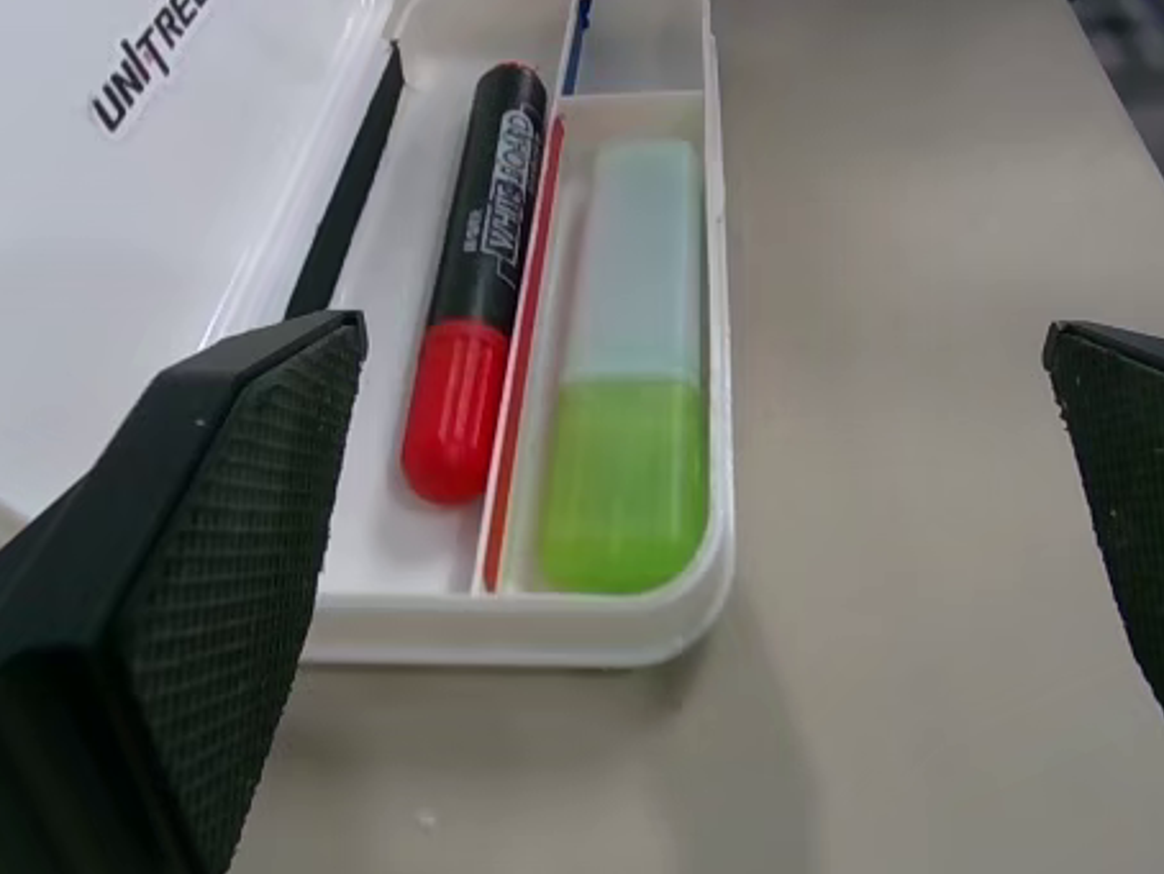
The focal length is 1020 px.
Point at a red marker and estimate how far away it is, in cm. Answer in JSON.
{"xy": [444, 444], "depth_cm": 16.2}
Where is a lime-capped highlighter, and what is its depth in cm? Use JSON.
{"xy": [626, 490], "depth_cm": 15.1}
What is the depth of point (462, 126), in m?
0.248
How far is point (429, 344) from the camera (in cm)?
17.8
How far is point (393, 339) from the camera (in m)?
0.199
